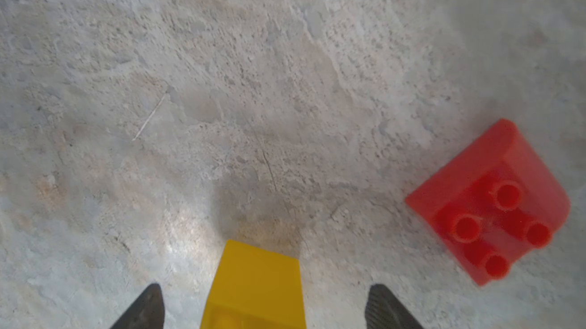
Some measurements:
1. Which gripper-frame move puts the fingers right at the yellow brick?
left: 0.005 metres, down: 0.004 metres, back: 0.005 metres
